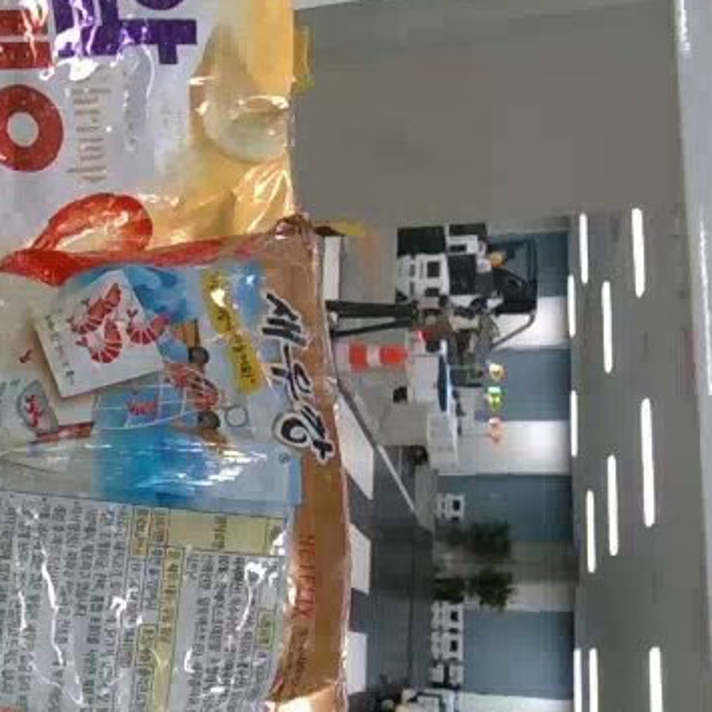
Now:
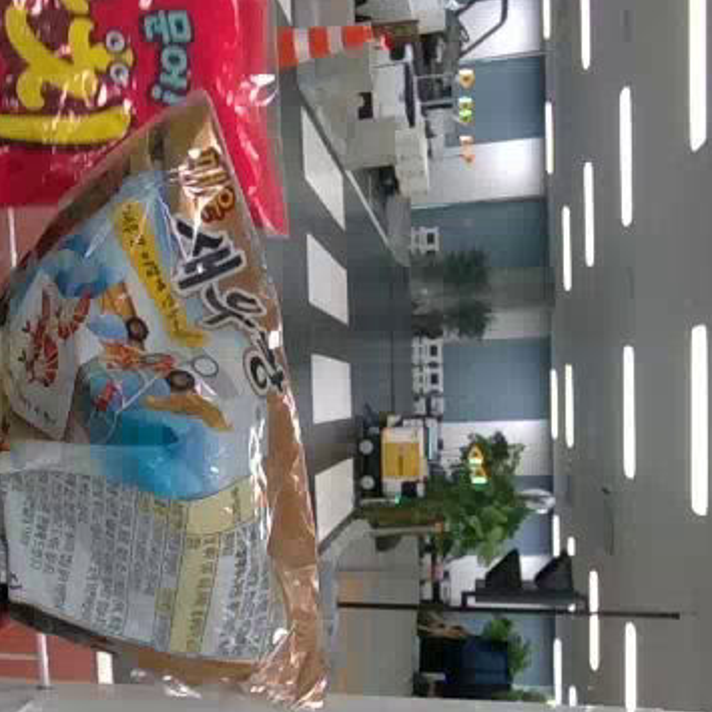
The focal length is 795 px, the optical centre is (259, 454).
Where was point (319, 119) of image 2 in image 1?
[356, 402]
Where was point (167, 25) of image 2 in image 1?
out of view
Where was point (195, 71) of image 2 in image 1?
out of view
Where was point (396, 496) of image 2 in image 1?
out of view
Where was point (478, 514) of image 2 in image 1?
out of view
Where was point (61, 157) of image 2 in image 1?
out of view
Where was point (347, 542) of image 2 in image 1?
out of view
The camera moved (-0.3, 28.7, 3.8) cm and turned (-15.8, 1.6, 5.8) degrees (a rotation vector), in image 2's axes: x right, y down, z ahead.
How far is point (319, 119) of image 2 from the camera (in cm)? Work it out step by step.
Same point in image 1: (356, 402)
Lens distortion: small
With the camera's turn undone = (356, 402) rotated by (15.8, -1.6, -5.8) degrees = (321, 163)
Shift in y = 163 - 119 = 44 px
Pixels from centre = 163 - 454 = -291 px
Depth = (focal length · move down - pixels from centre · move ahead) / shift = (795 · 28.7 - (-291) · 3.8) / 44 = (22816.5 - (-1105.8)) / 44 = 23922.3 / 44 = 543.7 cm
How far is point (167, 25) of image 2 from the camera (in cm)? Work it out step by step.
Same point in image 1: out of view, so can't triangulate
Depth ≈ 24.3 cm
